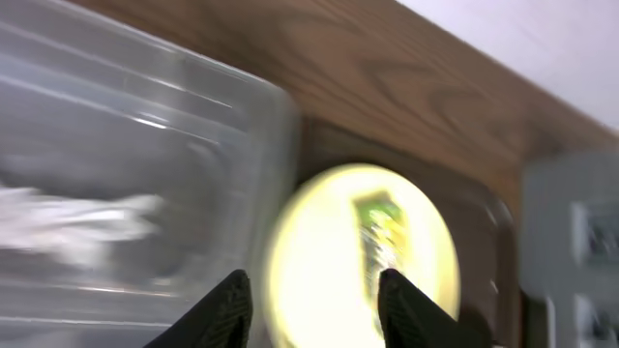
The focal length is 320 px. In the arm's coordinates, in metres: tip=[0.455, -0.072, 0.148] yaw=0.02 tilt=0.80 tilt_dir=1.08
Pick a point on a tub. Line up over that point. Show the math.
Tub: at (126, 174)
Spot straight below the gripper: (218, 261)
Offset right in the image ≈ -0.065 m
Offset up in the image ≈ 0.056 m
Image right, in the arm's axes = (cos(yaw), sin(yaw)) = (cos(0.02), sin(0.02)) = (1.000, 0.020)
Image up, in the arm's axes = (-sin(yaw), cos(yaw)) = (-0.020, 1.000)
Move = offset right * image right + offset up * image up = -0.065 * (1.000, 0.020) + 0.056 * (-0.020, 1.000) = (-0.066, 0.055) m
New position = tip + move = (0.455, -0.072) + (-0.066, 0.055) = (0.389, -0.017) m
Length of the move = sqrt((-0.066)^2 + 0.055^2) = 0.086 m
Lined up already (within 0.02 m)? 0.086 >= 0.02, so no
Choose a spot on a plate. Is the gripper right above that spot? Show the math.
Plate: at (319, 251)
Spot straight below the gripper: (218, 261)
Offset right in the image ≈ 0.080 m
Offset up in the image ≈ 0.006 m
Image right, in the arm's axes = (cos(yaw), sin(yaw)) = (cos(0.02), sin(0.02)) = (1.000, 0.020)
Image up, in the arm's axes = (-sin(yaw), cos(yaw)) = (-0.020, 1.000)
Move = offset right * image right + offset up * image up = 0.080 * (1.000, 0.020) + 0.006 * (-0.020, 1.000) = (0.080, 0.008) m
New position = tip + move = (0.455, -0.072) + (0.080, 0.008) = (0.535, -0.064) m
Length of the move = sqrt(0.080^2 + 0.008^2) = 0.080 m
Lined up (within 0.02 m)? 0.080 >= 0.02, so no
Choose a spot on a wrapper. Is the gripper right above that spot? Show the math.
Wrapper: at (380, 227)
Spot straight below the gripper: (218, 261)
Offset right in the image ≈ 0.140 m
Offset up in the image ≈ 0.027 m
Image right, in the arm's axes = (cos(yaw), sin(yaw)) = (cos(0.02), sin(0.02)) = (1.000, 0.020)
Image up, in the arm's axes = (-sin(yaw), cos(yaw)) = (-0.020, 1.000)
Move = offset right * image right + offset up * image up = 0.140 * (1.000, 0.020) + 0.027 * (-0.020, 1.000) = (0.139, 0.030) m
New position = tip + move = (0.455, -0.072) + (0.139, 0.030) = (0.594, -0.042) m
Length of the move = sqrt(0.139^2 + 0.030^2) = 0.142 m
Lined up (within 0.02 m)? 0.142 >= 0.02, so no
